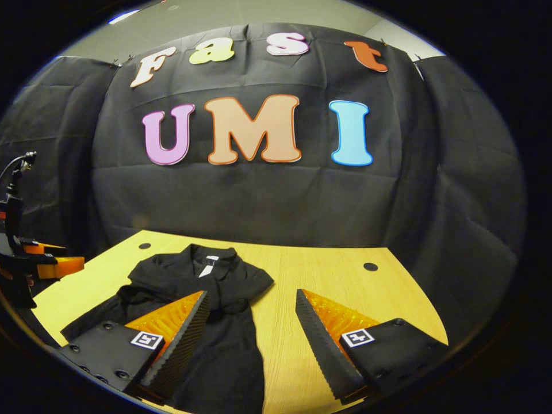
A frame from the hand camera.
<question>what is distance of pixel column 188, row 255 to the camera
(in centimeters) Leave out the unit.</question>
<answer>57.3</answer>
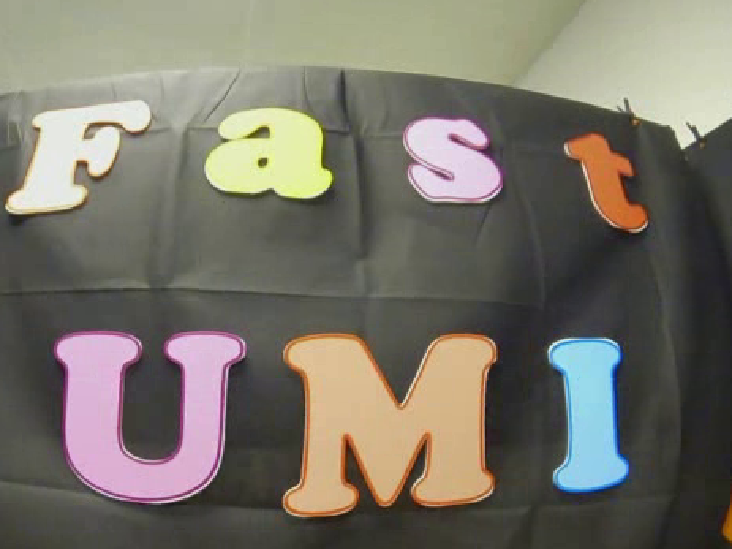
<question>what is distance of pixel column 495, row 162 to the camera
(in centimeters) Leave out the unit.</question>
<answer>97.5</answer>
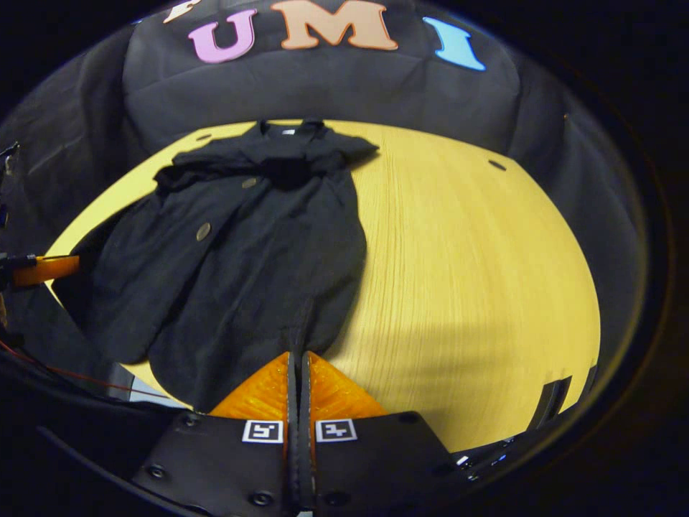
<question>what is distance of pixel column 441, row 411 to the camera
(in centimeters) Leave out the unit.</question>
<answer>15.0</answer>
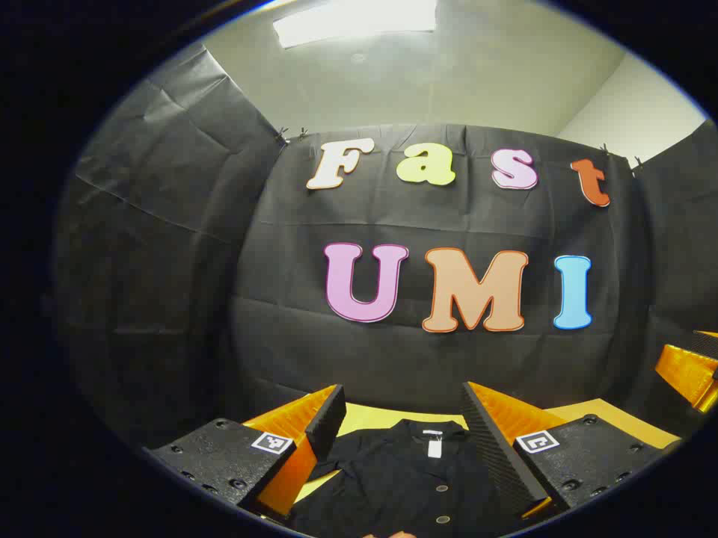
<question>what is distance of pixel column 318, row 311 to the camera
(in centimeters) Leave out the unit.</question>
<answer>80.6</answer>
